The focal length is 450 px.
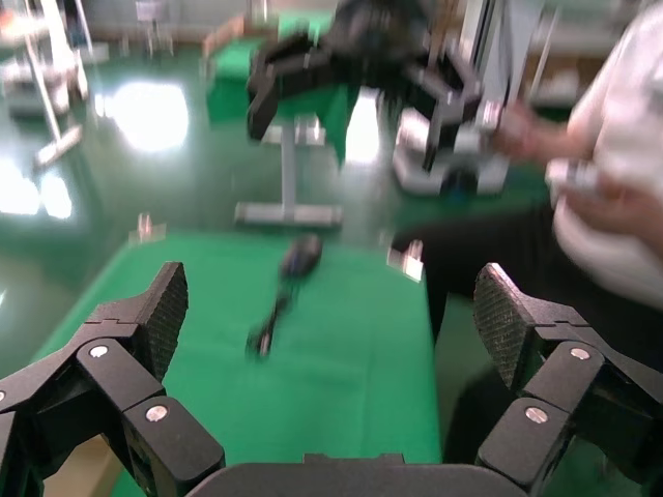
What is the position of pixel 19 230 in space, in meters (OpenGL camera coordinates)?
(-1.459, 0.085, -2.005)

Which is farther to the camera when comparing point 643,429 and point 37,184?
point 37,184

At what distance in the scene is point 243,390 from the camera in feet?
1.948

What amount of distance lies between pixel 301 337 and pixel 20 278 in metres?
1.664

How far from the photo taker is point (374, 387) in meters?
0.612

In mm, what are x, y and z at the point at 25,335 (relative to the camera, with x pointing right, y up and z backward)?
(-1112, -318, -1555)

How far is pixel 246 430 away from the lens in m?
0.552

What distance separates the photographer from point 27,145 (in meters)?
2.623

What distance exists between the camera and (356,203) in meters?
2.285

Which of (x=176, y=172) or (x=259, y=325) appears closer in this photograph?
(x=259, y=325)

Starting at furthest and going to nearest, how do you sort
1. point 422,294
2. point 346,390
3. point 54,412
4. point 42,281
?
point 42,281 > point 422,294 > point 346,390 > point 54,412

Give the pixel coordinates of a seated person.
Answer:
(651, 207)

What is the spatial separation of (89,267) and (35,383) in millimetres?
2009

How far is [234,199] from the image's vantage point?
2319mm

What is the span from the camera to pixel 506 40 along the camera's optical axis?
83.89 inches

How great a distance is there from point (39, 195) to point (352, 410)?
7.575ft

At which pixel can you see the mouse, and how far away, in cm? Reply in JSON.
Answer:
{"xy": [301, 256], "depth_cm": 77.4}

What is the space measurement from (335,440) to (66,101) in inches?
134.46

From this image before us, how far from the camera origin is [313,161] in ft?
8.510
